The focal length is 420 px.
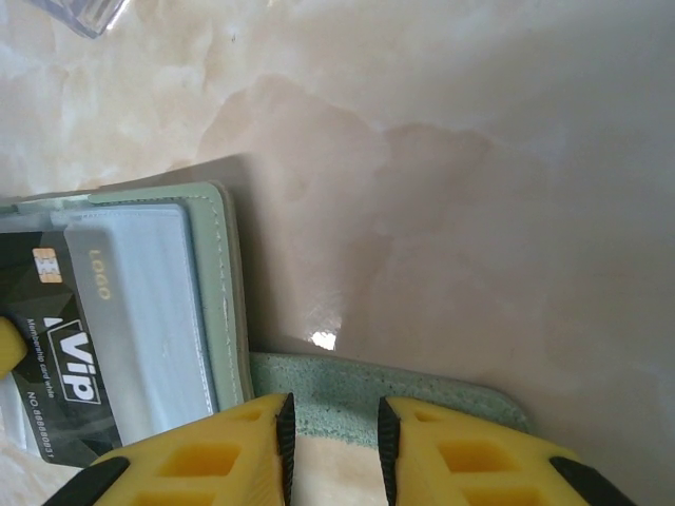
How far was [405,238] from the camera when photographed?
0.263 feet

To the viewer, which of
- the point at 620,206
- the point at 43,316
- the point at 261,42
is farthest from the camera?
the point at 43,316

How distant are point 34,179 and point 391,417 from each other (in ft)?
0.447

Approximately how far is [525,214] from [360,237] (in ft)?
0.102

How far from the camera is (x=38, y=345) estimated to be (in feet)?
0.460

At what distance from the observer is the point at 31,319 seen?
13.8 centimetres

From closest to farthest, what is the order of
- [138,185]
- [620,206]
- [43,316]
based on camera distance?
[620,206] < [138,185] < [43,316]

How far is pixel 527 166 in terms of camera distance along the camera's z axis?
0.067 meters

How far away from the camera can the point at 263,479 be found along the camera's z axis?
64mm

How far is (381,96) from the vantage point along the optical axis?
0.246ft

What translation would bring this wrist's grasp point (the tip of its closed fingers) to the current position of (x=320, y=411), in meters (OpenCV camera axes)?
(-0.005, 0.002, 0.007)

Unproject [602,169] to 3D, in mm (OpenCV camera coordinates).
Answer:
(40, -13, 62)

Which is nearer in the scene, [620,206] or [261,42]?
[620,206]

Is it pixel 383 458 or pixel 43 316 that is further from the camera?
pixel 43 316

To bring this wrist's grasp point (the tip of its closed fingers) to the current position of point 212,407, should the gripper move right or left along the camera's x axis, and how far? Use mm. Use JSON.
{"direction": "left", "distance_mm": 33}

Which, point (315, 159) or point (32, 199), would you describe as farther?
point (32, 199)

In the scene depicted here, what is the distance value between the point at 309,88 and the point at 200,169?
0.116 ft

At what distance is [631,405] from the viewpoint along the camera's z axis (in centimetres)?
6.9

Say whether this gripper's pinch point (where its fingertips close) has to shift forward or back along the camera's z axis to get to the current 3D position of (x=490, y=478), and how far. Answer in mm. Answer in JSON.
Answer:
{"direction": "back", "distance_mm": 35}

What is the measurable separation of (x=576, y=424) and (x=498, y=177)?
0.153 ft

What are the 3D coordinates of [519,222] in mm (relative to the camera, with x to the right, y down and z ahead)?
(31, -6, 70)

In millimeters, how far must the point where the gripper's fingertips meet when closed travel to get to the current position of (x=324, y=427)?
11

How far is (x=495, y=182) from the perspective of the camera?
70 mm

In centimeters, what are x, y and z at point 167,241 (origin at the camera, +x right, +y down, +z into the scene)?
(-4.2, -0.4, 10.1)

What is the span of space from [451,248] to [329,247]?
2.6 centimetres

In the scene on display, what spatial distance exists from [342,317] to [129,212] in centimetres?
6.2

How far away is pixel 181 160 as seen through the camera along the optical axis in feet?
0.335
